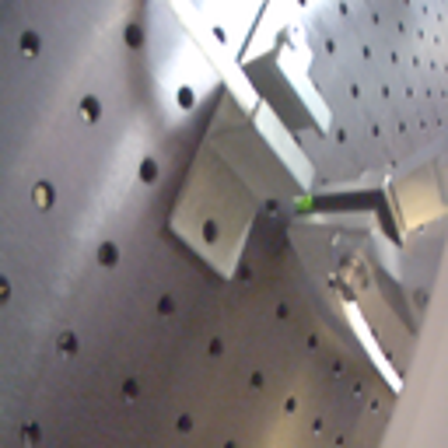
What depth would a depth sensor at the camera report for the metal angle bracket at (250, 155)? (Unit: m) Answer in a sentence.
I'd estimate 0.123 m.

